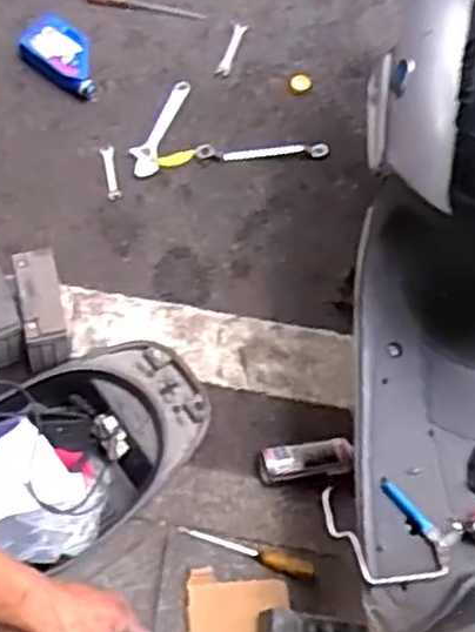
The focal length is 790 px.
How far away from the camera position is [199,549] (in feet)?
4.686

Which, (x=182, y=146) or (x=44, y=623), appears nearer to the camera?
(x=44, y=623)

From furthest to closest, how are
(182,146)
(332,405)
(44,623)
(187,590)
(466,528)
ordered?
(182,146) > (332,405) > (187,590) > (466,528) > (44,623)

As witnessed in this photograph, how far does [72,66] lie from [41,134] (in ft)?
0.620

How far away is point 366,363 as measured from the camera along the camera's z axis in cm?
128.4

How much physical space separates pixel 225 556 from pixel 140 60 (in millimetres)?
1122

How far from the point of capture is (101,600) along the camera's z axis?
638mm

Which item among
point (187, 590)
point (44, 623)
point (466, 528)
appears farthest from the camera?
point (187, 590)

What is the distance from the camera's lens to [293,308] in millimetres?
1638

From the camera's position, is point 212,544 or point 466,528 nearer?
point 466,528

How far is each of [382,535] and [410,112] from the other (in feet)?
2.080

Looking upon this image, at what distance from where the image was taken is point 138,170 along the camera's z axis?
172.5 cm

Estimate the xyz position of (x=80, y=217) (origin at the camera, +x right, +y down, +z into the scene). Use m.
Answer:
(-0.339, -0.212, 1.661)

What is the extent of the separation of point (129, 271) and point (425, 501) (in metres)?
0.719

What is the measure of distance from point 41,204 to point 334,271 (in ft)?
2.098

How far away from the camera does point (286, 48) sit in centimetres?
193.9

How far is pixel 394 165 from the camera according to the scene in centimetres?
127.1

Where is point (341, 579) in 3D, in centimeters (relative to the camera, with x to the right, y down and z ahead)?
(17.6, 45.9, 146.2)

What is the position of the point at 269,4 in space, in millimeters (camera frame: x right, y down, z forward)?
(83, -802, 1983)

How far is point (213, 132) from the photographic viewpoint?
1.835 metres

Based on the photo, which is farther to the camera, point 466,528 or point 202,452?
point 202,452

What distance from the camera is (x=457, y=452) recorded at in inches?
50.62

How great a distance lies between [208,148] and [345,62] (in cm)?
43.0
